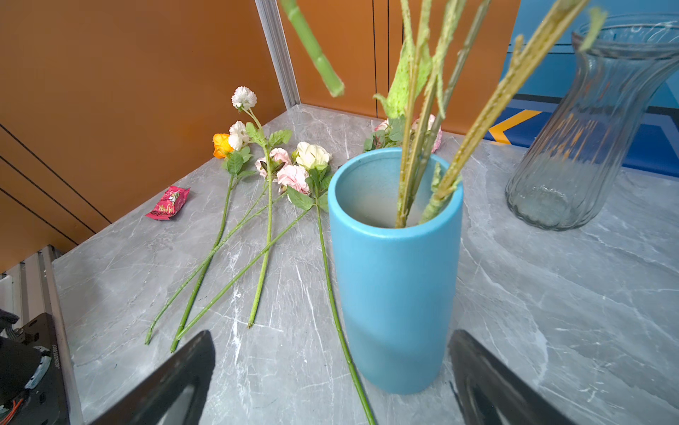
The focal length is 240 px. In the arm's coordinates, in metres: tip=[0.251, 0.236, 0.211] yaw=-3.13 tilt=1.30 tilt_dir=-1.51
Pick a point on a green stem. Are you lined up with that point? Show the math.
Green stem: pixel (302, 214)
Spot straight below the gripper: (366, 423)
Gap right in the picture: about -0.081 m
Gap up in the picture: about 0.265 m
Picture right, in the arm's axes = (cos(yaw), sin(yaw)) = (cos(-3.13), sin(-3.13)) = (-1.000, -0.012)
Picture up, in the arm's axes = (-sin(yaw), cos(yaw)) = (0.012, -1.000)
Move = gap right * picture right + gap up * picture up = -0.081 * (-1.000, -0.012) + 0.265 * (0.012, -1.000) = (0.084, -0.264) m
Goal = tip + move = (0.251, 0.236) + (0.084, -0.264) = (0.335, -0.028) m
Length of the move = sqrt(0.084^2 + (-0.264)^2) = 0.277 m
Lined up (within 0.02 m)? 0.277 >= 0.02, so no
